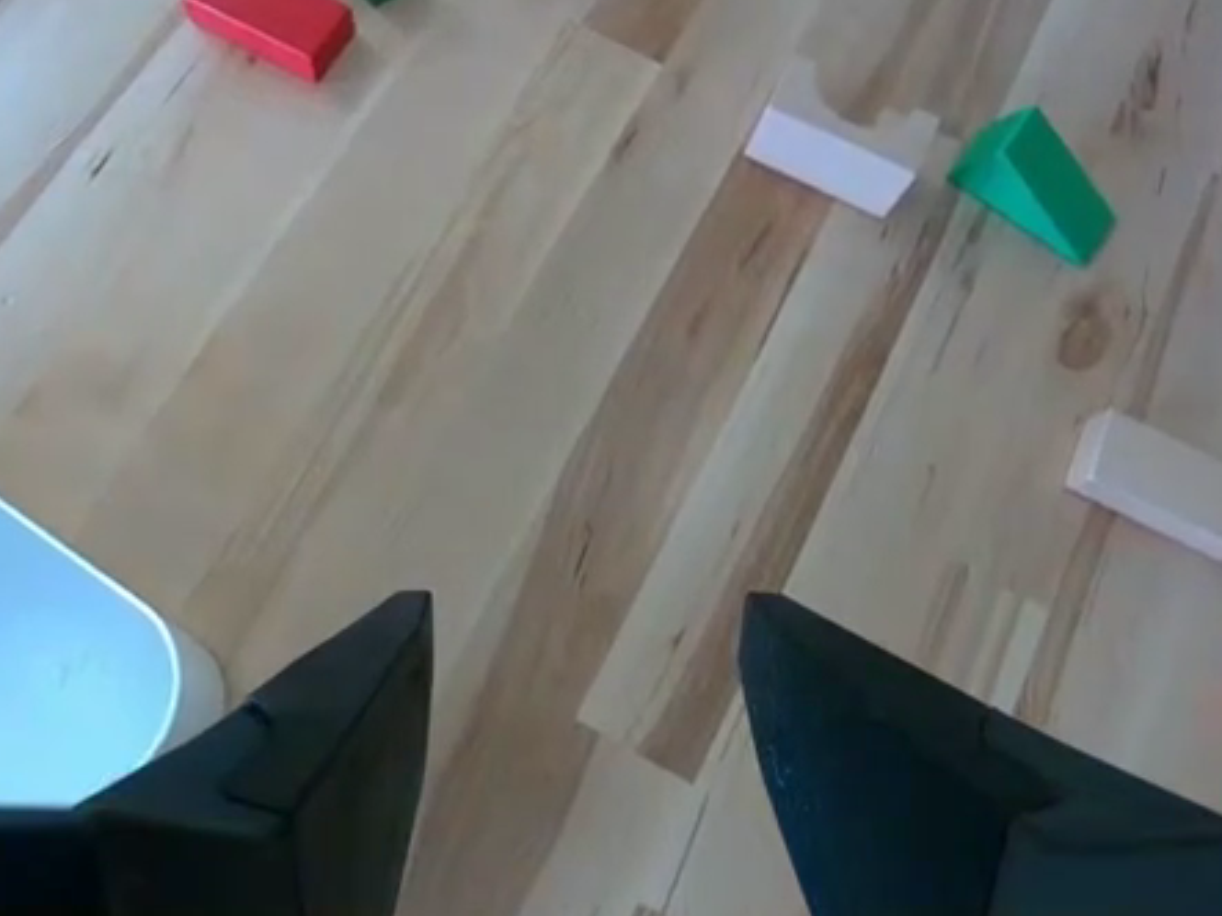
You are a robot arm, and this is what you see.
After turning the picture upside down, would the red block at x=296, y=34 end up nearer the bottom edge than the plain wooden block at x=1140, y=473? Yes.
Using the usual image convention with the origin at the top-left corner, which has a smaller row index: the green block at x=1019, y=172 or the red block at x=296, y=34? The red block.
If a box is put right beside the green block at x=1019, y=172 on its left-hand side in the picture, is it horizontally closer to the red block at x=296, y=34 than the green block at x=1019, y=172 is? Yes.
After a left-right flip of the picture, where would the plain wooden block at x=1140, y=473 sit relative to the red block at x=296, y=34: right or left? Left.
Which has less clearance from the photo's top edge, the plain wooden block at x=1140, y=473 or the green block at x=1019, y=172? The green block.
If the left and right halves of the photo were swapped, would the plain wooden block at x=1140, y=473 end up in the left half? Yes.
